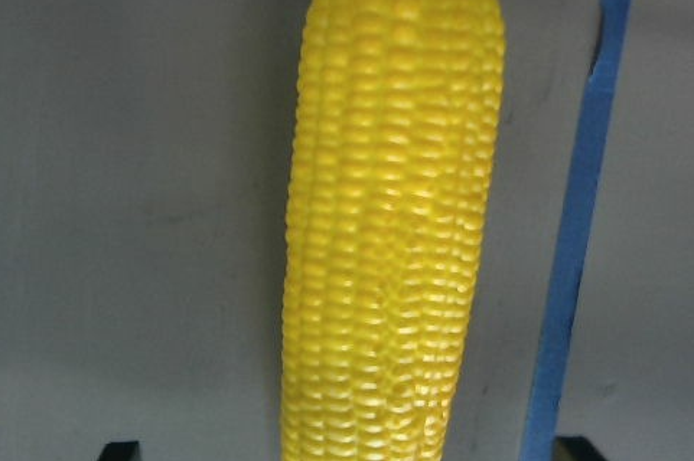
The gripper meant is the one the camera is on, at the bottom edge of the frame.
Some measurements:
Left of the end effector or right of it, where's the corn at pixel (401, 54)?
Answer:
Right
